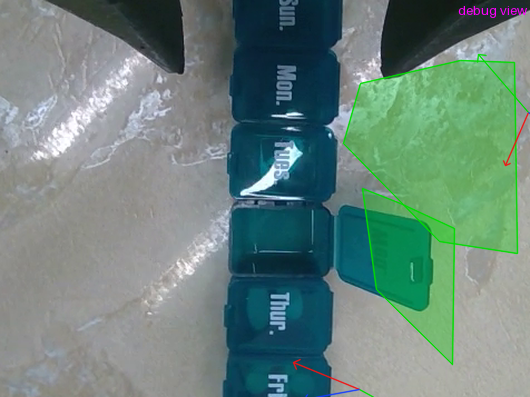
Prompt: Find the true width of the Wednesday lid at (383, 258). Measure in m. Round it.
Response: 0.03 meters.

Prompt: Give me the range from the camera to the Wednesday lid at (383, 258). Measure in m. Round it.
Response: 0.14 meters.

